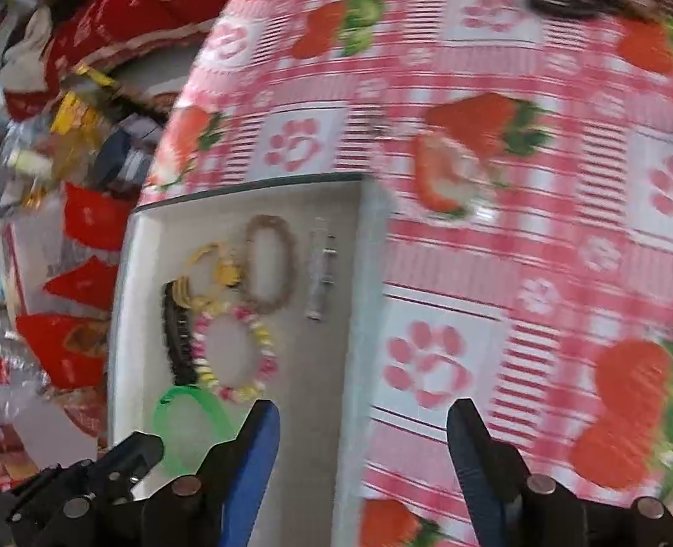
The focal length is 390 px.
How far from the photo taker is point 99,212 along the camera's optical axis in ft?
1.657

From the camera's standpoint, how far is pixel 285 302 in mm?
241

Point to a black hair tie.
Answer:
(564, 0)

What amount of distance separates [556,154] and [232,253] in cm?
21.7

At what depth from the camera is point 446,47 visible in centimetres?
23.5

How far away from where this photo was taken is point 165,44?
1295mm

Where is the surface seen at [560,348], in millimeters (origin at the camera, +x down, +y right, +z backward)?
(35, 110, -169)

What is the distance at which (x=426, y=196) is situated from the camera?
0.220 metres

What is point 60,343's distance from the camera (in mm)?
475

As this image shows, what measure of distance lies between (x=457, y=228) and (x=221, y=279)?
159mm

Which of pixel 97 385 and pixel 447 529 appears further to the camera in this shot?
pixel 97 385

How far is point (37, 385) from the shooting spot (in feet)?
1.770

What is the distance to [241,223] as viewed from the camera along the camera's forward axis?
0.271m

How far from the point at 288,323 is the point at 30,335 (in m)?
0.478

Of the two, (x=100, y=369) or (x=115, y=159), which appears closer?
(x=100, y=369)

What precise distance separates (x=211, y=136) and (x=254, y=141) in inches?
2.35

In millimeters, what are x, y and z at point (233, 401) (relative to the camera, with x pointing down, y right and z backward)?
(84, -70, -245)

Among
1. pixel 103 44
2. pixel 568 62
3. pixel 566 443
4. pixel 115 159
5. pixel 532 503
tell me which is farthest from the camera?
pixel 103 44
